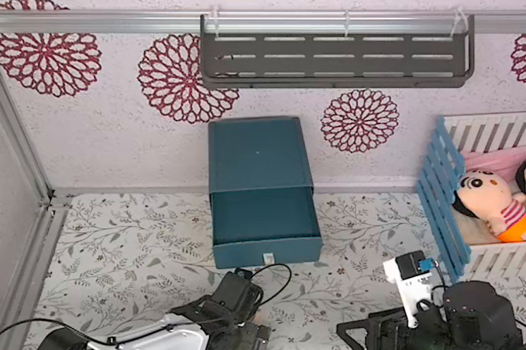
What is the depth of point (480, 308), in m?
0.55
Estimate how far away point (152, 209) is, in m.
1.21
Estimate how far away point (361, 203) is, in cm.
122.4
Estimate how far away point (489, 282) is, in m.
0.57
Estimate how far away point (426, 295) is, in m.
0.66
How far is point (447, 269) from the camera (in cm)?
109.6
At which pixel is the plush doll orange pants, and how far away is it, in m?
(484, 196), 1.049 m
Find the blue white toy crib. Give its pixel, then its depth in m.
(501, 192), 1.038 m
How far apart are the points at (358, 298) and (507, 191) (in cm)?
36.6
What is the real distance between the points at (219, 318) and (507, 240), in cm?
62.4
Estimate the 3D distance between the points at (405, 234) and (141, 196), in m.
0.61
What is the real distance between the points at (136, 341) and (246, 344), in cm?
32.1
